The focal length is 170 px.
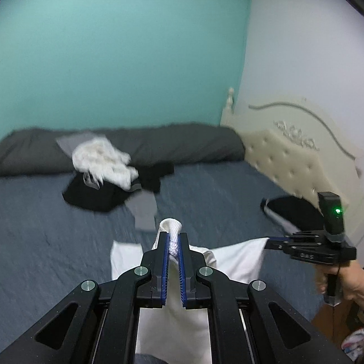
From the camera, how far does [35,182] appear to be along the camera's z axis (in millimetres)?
646

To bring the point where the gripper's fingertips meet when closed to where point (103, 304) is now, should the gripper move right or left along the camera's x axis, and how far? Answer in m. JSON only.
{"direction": "left", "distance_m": 0.026}

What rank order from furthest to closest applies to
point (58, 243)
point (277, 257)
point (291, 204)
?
point (291, 204) → point (277, 257) → point (58, 243)

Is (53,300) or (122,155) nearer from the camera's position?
(53,300)

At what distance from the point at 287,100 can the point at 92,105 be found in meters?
1.228

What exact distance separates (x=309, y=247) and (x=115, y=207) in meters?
0.651

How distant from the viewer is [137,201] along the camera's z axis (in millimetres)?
713

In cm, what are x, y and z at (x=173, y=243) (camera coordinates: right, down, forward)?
(-0.6, 4.2, 11.2)

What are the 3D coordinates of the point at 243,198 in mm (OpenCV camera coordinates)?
(327, 86, 871)

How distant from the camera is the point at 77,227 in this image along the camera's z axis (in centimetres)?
52.2

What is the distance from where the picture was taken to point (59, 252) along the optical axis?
0.416 metres

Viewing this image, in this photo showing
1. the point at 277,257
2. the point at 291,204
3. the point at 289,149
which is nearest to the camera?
the point at 277,257

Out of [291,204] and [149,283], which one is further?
[291,204]

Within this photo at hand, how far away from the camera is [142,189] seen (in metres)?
0.783

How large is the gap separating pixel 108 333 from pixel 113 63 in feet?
3.838

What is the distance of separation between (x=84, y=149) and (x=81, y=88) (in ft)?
1.454

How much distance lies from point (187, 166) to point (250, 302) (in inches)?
40.49

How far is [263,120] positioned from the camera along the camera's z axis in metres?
1.070

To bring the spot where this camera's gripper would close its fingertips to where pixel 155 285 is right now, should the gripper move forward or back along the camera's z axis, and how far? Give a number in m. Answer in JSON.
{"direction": "back", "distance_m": 0.061}

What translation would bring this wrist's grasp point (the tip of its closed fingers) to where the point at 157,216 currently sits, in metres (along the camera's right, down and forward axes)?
(-0.087, 0.093, 0.540)

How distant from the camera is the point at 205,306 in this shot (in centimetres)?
6.2

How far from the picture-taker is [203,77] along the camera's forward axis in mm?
1132

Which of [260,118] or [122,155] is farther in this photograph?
[260,118]

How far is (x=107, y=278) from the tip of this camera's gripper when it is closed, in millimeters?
412

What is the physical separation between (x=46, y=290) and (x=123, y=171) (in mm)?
563

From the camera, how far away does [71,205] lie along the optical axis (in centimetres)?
60.3

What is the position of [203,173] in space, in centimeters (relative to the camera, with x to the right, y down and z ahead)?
(13.1, -5.3, 103.6)
